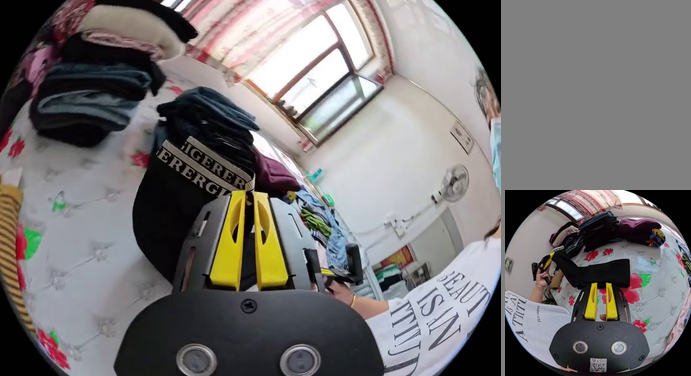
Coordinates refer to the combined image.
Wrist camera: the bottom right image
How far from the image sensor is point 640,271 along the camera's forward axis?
0.214 meters

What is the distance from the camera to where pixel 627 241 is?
316 mm

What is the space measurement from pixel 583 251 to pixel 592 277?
511mm

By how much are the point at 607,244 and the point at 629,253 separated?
0.833 feet

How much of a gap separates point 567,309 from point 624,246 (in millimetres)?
681

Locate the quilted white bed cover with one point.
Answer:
(660, 291)

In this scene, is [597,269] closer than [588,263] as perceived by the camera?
Yes

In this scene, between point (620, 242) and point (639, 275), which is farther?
point (620, 242)

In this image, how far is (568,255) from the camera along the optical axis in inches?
26.54

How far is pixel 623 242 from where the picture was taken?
334 mm

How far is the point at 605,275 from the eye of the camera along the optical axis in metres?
0.304

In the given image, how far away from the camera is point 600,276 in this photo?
0.322 meters

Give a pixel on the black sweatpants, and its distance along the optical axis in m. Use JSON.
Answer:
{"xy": [602, 272], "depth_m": 0.325}

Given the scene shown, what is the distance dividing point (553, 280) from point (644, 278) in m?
1.049

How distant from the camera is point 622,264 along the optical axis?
0.885 feet

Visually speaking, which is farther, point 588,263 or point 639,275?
point 588,263

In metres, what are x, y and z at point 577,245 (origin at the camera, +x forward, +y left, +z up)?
(0.561, 0.265, 0.490)

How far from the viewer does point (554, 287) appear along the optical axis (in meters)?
0.633

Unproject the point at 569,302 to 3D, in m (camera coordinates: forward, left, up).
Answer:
(0.422, 0.252, -0.158)

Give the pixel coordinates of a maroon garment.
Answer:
[638,228]
